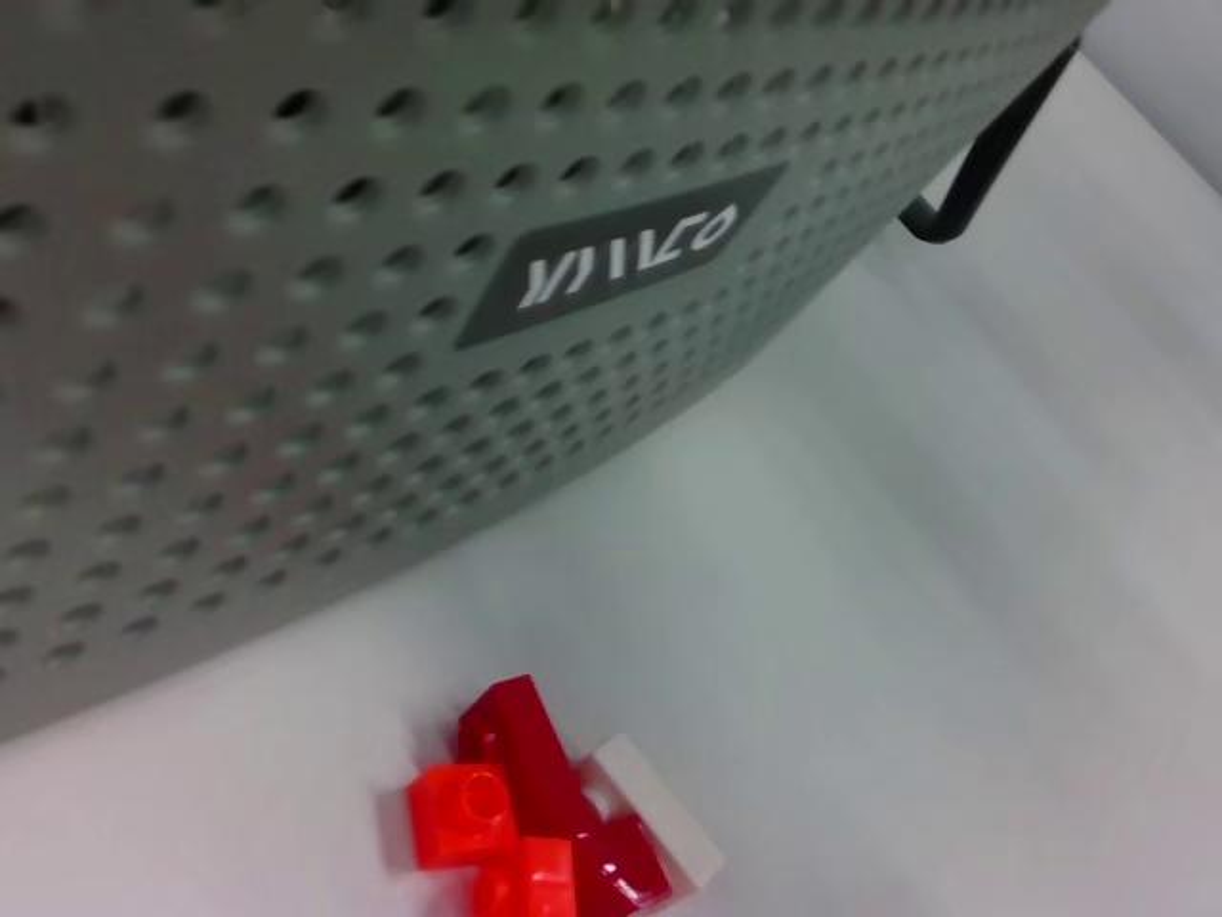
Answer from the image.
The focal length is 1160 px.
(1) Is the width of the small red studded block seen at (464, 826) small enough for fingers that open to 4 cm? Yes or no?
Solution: Yes.
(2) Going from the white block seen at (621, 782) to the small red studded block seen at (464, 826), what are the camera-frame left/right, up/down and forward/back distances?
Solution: 2.7 cm to the left, then 0.3 cm down, then 1.7 cm back.
